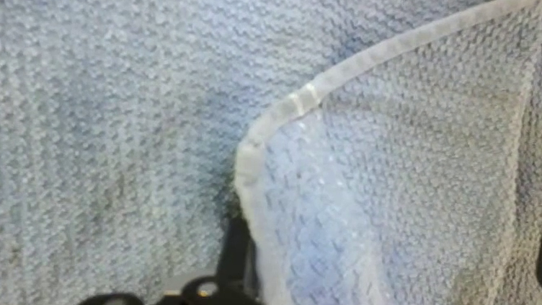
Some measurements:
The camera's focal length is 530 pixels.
Straight-line distance, the towel at 55,110 to the surface at 28,256: 4.6 cm.
The towel at 55,110 appears at a camera distance of 17.0 cm.
The camera's distance to the surface at 520,142 comes out to 24.0 cm.
From where the picture was taken, the surface at 476,183 is about 22.6 cm away.
Taking depth into account, the surface at 90,218 and the surface at 476,183 are 15.7 cm apart.
From where the picture was taken, the surface at 90,218 is about 17.4 cm away.
From the viewpoint of this photo, the surface at 496,297 is 23.3 cm away.
